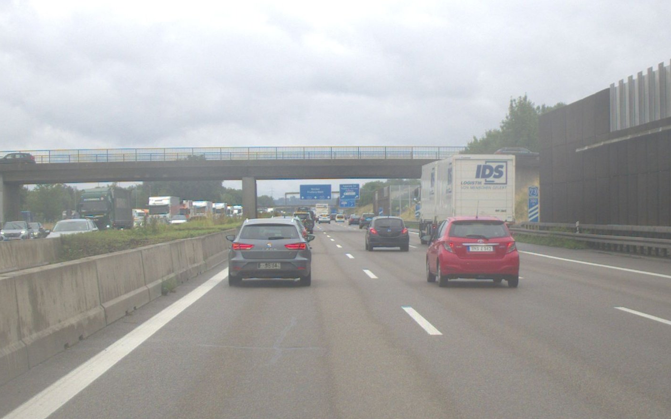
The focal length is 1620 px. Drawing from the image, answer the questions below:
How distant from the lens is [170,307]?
82.5ft

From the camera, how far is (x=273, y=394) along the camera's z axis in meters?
13.7

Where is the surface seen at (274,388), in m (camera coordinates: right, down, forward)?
(-0.53, 1.55, 14.10)

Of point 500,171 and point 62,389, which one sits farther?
point 500,171

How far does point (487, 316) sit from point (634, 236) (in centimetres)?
4129

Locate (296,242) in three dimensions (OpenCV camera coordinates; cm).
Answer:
(-77, 64, 3188)

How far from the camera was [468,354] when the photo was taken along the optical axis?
1753cm

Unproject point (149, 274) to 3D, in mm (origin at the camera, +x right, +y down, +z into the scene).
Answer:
(-2972, 1032, 25796)

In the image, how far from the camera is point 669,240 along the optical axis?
58.3m

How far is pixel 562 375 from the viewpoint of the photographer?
1527cm

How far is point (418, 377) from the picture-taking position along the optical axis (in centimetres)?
1500

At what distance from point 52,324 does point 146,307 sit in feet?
26.1

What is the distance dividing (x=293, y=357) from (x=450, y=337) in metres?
3.25

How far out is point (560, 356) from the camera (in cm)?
1737

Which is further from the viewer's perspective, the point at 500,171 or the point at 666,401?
the point at 500,171

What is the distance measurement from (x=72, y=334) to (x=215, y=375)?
2894 millimetres

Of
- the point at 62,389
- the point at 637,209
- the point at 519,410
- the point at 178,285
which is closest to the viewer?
the point at 519,410

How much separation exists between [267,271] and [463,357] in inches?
590

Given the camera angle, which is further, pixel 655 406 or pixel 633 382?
pixel 633 382

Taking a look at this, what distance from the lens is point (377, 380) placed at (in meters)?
14.8

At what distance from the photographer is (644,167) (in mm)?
69468

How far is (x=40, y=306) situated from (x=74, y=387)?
2157 mm

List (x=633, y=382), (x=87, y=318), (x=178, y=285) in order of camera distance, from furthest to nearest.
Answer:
(x=178, y=285) > (x=87, y=318) > (x=633, y=382)
